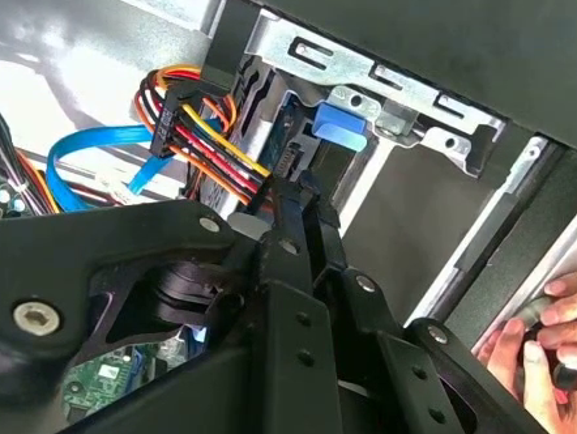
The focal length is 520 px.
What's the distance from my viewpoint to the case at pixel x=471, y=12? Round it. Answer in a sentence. From the lens, the case at pixel x=471, y=12 is about 14 cm away.
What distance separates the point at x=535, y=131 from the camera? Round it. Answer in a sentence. Looking through the camera, the point at x=535, y=131 is about 16 cm away.
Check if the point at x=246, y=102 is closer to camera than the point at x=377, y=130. no
